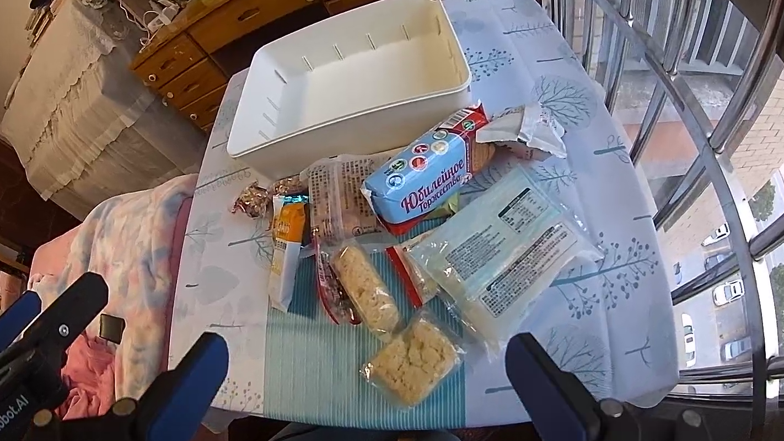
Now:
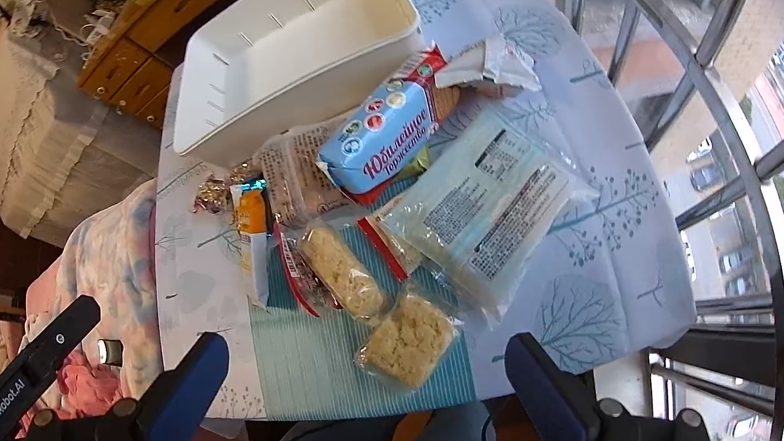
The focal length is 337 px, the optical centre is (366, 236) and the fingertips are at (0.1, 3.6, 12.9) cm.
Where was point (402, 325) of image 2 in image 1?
[410, 345]
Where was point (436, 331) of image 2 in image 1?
[441, 356]
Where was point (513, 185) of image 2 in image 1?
[528, 238]
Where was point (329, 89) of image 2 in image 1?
[380, 127]
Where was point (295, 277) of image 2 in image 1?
[323, 286]
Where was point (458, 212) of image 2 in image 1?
[477, 254]
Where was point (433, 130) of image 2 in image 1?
[466, 179]
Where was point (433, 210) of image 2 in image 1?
[455, 249]
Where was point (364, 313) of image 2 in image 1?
[380, 327]
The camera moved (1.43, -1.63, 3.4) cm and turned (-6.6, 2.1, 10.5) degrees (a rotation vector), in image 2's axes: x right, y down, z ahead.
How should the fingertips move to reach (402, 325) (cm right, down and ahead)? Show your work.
Match in image 1: (410, 345)
Lens distortion: too large to triangulate
Depth by eye: about 27.4 cm
Right of the camera: about 3.0 cm
Down from the camera: about 7.4 cm
From the fingertips = (right, down, depth) - fingertips = (3.0, 7.4, 27.4) - (0.1, 3.6, 12.9) = (2.9, 3.8, 14.5) cm
Between the fingers? no
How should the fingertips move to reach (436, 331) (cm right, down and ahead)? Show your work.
Match in image 1: (441, 356)
Lens distortion: too large to triangulate
Depth by eye: about 26.5 cm
Right of the camera: about 5.8 cm
Down from the camera: about 7.7 cm
From the fingertips = (right, down, depth) - fingertips = (5.8, 7.7, 26.5) - (0.1, 3.6, 12.9) = (5.7, 4.1, 13.6) cm
Between the fingers? no
